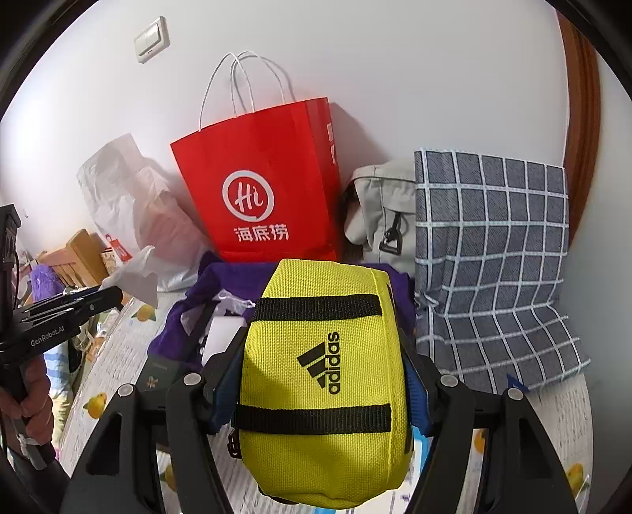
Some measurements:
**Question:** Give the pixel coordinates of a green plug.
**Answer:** Not in view.

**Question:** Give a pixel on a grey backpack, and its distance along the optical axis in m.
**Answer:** <379, 210>, 0.330 m

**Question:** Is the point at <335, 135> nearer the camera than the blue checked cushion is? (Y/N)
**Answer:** N.

